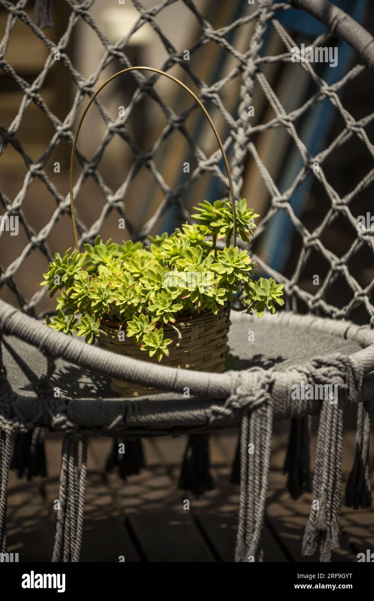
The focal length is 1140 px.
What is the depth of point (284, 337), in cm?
154.5
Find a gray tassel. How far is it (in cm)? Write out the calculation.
Pixel: (254, 480)
Opposite edges: (248, 561), (261, 404)
Size in the image = √((261 − 248)² + (561 − 404)²) = 158 px
Real size ≈ 17.6 cm
Distance from the camera = focal length × real size ÷ size in the image = 1140 × 17.6 ÷ 158 = 127.0 cm
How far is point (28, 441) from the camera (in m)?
1.61
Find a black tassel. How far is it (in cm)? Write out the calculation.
Pixel: (298, 458)
Opposite edges: (296, 498), (301, 417)
Size in the image = √((301 − 296)² + (498 − 417)²) = 81 px
Real size ≈ 11.2 cm
Distance from the camera = focal length × real size ÷ size in the image = 1140 × 11.2 ÷ 81 = 157.6 cm
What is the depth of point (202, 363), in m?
1.36
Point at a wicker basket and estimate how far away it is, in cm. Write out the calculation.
Pixel: (192, 331)
Opposite edges: (144, 66), (161, 391)
Size in the image = √((161 − 144)² + (391 − 66)²) = 325 px
Real size ≈ 38.3 cm
Distance from the camera = focal length × real size ÷ size in the image = 1140 × 38.3 ÷ 325 = 134.3 cm
